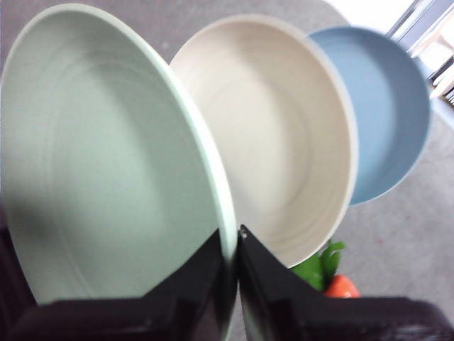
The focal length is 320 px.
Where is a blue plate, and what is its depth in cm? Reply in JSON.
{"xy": [385, 83], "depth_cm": 34.2}
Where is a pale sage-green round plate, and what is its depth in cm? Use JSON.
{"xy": [115, 186], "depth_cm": 18.3}
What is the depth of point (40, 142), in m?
0.206
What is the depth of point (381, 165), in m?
0.345
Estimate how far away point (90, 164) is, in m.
0.192
